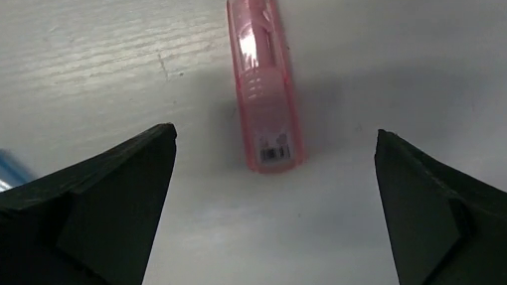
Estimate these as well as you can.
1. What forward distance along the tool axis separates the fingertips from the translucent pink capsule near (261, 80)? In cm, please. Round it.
3
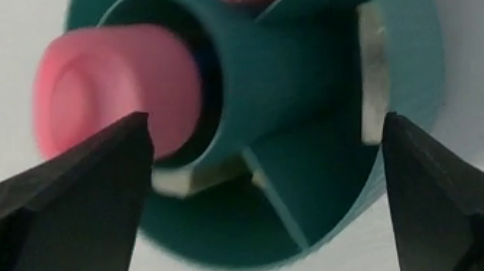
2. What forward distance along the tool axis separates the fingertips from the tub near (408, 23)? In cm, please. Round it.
5
